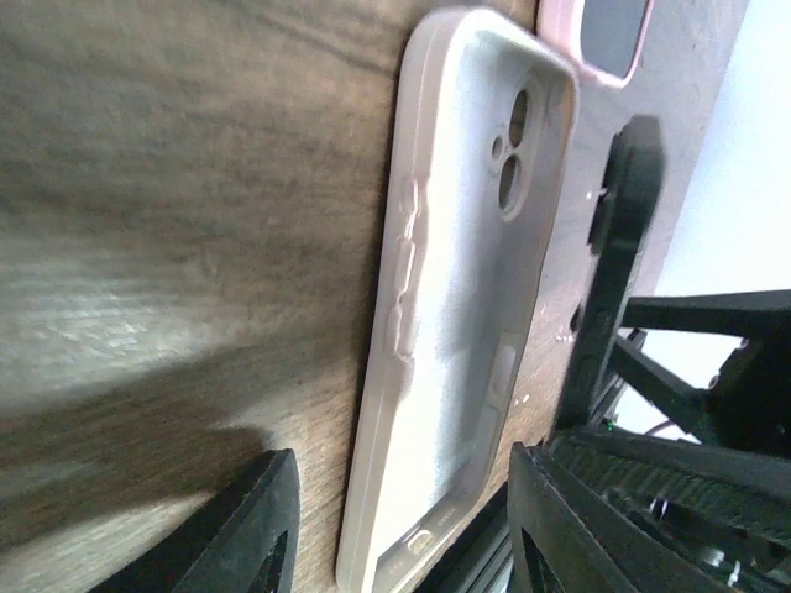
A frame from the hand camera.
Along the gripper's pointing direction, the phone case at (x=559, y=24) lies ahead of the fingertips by 74 mm.
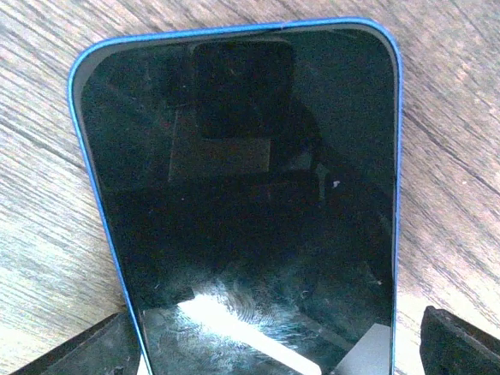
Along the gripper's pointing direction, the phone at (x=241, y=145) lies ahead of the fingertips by 6 mm.
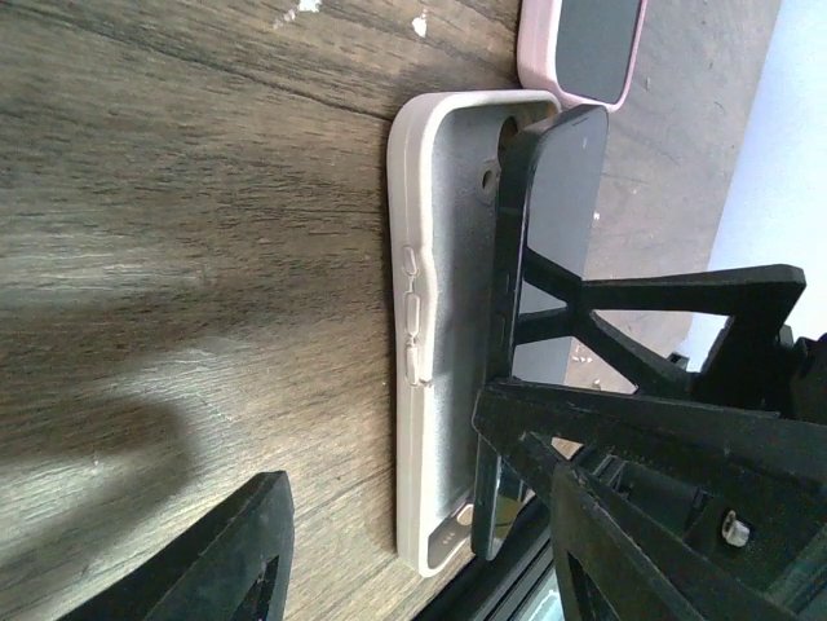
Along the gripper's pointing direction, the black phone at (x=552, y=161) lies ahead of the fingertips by 65 mm.
